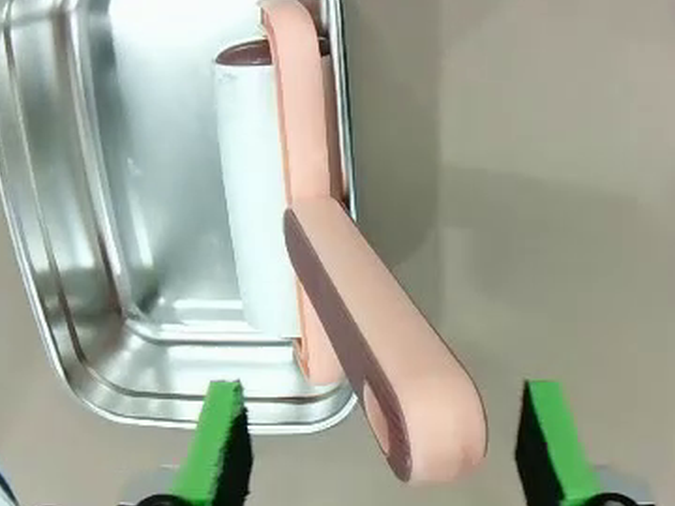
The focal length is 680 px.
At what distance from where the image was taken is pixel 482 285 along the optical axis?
28.3 centimetres

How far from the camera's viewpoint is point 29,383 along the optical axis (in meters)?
0.34

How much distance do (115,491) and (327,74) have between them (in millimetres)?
289

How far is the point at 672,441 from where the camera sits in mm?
307

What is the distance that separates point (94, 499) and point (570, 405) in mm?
280

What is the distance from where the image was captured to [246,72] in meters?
0.20

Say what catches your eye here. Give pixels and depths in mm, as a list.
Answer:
- pan [44, 158]: 246 mm
- pink-handled roller [314, 214]: 196 mm

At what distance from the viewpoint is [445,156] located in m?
0.26

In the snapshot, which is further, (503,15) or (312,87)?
(503,15)

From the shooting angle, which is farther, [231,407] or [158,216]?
[158,216]

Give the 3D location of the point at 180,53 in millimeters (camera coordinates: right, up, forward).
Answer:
(-62, 78, 255)

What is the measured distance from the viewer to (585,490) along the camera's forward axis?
0.10 metres

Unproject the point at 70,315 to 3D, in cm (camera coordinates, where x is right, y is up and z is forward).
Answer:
(-11.0, -2.6, 26.5)

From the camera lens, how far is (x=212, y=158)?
0.895ft

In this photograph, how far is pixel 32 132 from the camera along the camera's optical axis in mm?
237

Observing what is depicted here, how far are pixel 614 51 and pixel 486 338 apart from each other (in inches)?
5.29

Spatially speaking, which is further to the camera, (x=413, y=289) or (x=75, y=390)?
(x=413, y=289)

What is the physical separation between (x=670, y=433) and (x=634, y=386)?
40 millimetres
